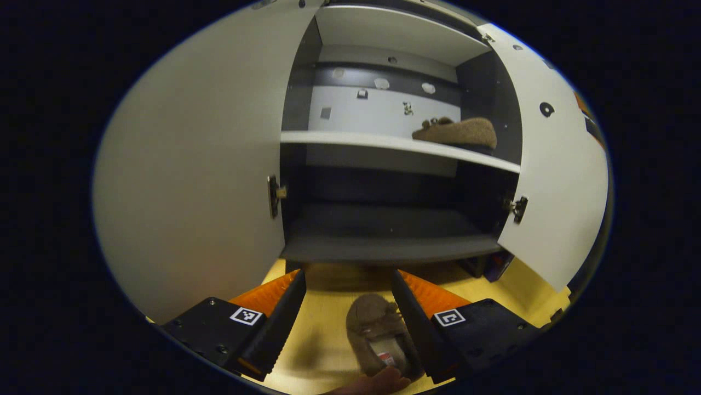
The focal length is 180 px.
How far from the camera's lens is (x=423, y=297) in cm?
9.5

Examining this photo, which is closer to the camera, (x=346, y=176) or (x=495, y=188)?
(x=495, y=188)

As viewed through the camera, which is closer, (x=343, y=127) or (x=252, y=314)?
(x=252, y=314)

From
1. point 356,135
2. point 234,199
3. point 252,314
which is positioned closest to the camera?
point 252,314

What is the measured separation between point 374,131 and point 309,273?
0.452 metres

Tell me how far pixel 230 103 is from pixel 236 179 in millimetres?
75

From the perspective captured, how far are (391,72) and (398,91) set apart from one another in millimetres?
82

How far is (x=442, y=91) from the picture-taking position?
1.306ft

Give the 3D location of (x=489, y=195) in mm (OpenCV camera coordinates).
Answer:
(345, -17, 333)

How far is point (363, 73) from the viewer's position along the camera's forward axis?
0.381 metres

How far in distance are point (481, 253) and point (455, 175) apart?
1.037 ft

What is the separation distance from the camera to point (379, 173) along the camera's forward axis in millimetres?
484

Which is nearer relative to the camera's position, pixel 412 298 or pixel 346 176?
pixel 412 298

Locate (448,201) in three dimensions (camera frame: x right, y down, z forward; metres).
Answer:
(0.325, 0.001, 0.515)

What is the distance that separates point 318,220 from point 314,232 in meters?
0.051

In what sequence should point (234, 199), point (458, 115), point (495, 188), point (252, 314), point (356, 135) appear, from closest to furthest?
point (252, 314) < point (234, 199) < point (356, 135) < point (495, 188) < point (458, 115)

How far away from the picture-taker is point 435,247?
29.1 cm

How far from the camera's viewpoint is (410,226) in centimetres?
37.1

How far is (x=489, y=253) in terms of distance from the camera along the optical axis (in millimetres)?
268

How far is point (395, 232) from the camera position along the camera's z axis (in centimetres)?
34.2

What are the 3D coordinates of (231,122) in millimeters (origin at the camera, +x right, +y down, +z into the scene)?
(-95, -72, 103)

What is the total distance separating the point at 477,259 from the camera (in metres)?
0.310

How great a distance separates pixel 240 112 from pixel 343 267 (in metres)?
0.388
